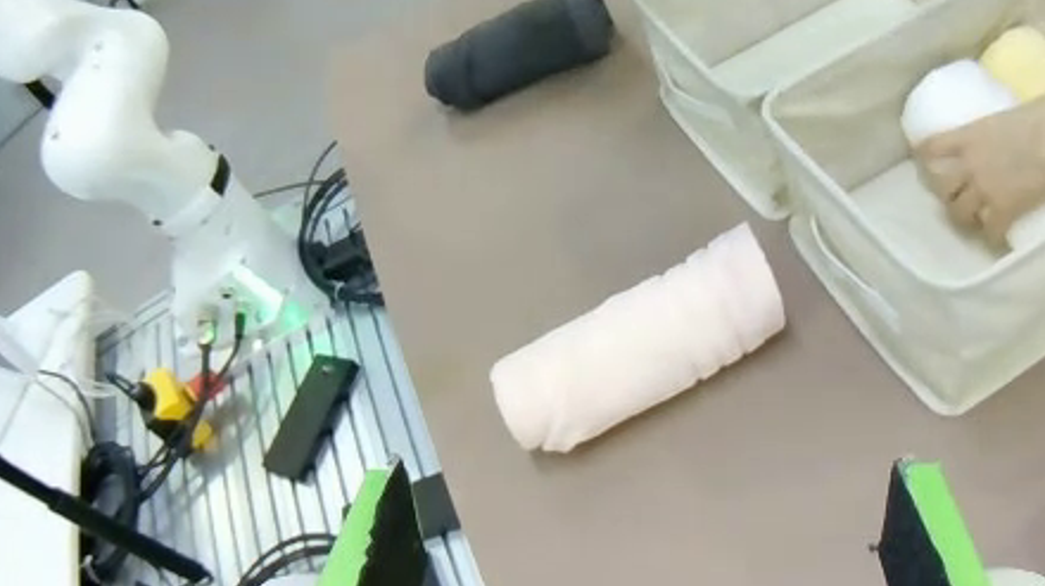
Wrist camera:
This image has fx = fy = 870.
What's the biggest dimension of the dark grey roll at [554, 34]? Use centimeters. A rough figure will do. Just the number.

21

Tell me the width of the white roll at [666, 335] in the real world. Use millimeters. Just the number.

82

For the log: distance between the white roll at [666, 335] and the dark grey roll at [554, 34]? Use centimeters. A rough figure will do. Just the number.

41

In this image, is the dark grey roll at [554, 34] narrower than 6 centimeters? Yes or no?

no

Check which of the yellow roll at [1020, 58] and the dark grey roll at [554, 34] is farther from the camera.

dark grey roll

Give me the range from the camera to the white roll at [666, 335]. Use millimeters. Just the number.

592

